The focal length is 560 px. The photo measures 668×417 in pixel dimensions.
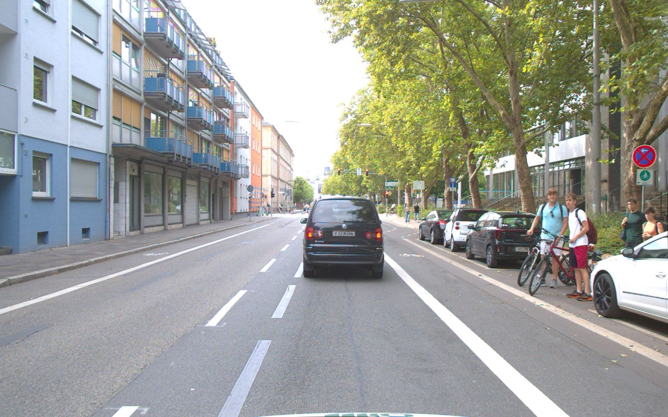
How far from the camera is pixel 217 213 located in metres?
45.8

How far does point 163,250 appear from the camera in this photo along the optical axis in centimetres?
2080

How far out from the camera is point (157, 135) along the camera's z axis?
29866 mm

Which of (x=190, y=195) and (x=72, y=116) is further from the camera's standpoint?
(x=190, y=195)

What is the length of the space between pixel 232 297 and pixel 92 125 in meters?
14.6

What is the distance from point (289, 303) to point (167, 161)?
23010 millimetres

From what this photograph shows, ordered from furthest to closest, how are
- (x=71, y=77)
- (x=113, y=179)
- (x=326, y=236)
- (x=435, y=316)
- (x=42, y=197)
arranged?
(x=113, y=179), (x=71, y=77), (x=42, y=197), (x=326, y=236), (x=435, y=316)

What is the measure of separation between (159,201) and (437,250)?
56.5 feet

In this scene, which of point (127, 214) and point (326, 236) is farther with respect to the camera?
point (127, 214)

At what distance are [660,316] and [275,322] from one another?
197 inches

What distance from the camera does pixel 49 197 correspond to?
18152 mm

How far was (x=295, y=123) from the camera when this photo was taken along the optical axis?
51.4 metres

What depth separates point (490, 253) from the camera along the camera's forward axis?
604 inches

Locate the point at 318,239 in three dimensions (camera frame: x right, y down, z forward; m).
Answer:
(-0.43, 0.66, 11.35)

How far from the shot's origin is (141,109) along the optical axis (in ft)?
89.0

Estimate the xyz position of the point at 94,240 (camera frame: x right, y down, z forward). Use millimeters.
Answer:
(-9363, 1300, 21427)

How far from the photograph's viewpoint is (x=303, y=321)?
7504mm

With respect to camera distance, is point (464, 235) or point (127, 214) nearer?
point (464, 235)

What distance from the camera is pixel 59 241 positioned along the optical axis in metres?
18.7

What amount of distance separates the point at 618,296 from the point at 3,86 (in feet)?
52.9

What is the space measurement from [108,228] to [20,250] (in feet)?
20.1

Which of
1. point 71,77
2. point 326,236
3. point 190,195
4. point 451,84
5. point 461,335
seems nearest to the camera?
point 461,335

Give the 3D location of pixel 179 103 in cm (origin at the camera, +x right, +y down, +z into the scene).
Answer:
(-851, -517, 2992)
